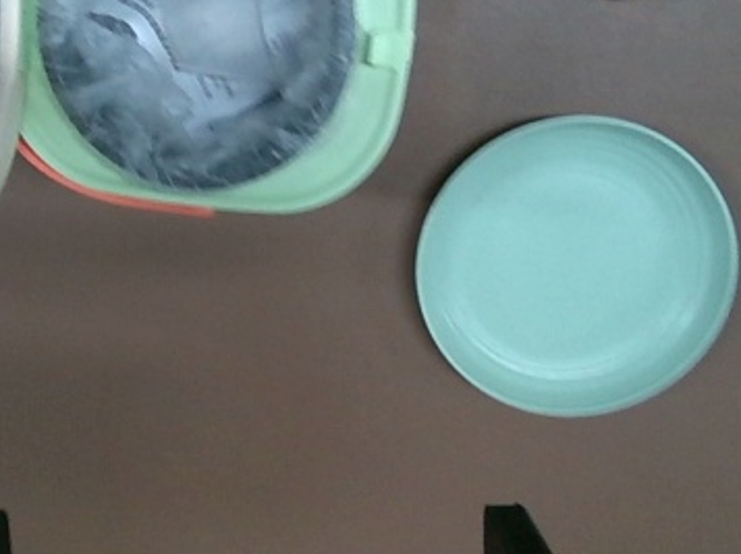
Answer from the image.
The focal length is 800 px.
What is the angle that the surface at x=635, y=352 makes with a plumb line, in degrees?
70

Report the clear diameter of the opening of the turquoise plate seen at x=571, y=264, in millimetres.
188

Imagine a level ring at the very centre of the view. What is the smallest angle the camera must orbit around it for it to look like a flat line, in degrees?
73

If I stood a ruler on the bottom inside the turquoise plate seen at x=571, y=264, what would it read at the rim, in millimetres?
17

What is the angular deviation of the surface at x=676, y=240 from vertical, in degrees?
77

